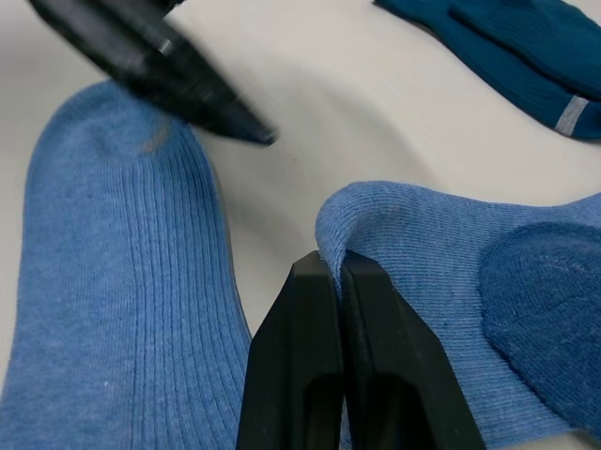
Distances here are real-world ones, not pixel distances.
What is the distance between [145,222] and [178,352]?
5.3 cm

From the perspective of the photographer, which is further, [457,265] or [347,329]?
[457,265]

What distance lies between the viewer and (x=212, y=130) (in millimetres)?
105

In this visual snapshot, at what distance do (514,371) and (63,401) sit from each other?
12.8cm

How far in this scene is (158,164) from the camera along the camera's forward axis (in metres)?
0.156

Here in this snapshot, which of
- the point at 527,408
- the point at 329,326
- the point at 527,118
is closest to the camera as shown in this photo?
the point at 329,326

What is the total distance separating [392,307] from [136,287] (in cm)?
9.2

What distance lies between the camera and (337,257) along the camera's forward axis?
81 millimetres

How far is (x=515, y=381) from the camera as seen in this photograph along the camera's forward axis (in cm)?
10.0

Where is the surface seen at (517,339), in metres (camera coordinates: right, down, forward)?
(0.062, 0.033, 0.104)

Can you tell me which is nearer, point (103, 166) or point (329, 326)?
point (329, 326)

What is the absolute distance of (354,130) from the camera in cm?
17.5

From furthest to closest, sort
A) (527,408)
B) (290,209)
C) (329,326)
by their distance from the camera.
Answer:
(290,209), (527,408), (329,326)

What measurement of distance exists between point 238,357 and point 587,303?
9.9 centimetres

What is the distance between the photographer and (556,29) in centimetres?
23.6

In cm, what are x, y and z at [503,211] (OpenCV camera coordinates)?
(7.2, -0.5, 13.0)

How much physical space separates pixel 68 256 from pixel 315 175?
0.100 m

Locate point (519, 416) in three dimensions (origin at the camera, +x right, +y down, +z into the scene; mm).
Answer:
(56, 50, 94)

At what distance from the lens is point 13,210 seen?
0.452ft

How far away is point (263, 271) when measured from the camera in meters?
0.129

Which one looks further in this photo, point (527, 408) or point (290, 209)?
point (290, 209)

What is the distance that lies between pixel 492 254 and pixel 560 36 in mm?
201

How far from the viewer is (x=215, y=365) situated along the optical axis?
0.109 metres
